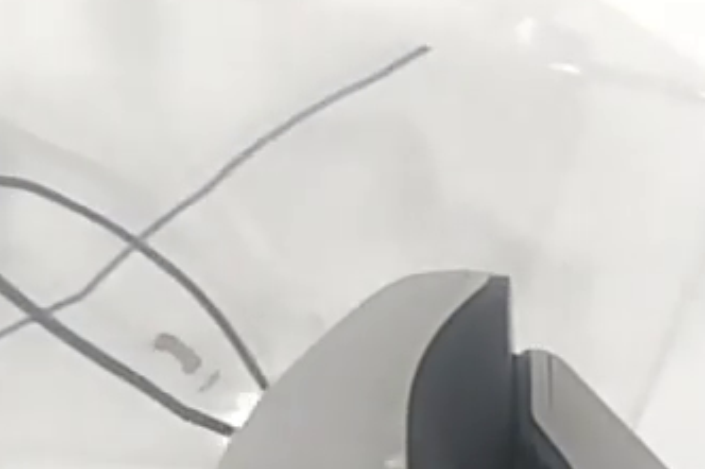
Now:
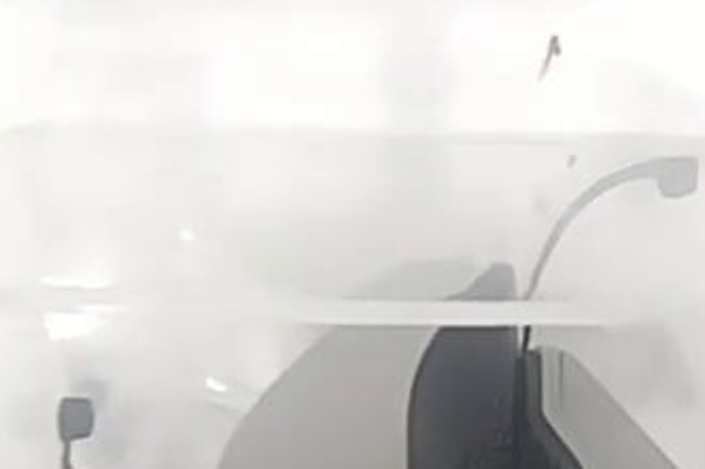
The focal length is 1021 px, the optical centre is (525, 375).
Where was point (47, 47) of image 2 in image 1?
out of view
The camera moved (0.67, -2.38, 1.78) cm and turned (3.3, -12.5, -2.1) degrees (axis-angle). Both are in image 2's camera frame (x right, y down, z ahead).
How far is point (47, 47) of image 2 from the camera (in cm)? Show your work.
Same point in image 1: out of view, so can't triangulate
Depth ≈ 11.1 cm
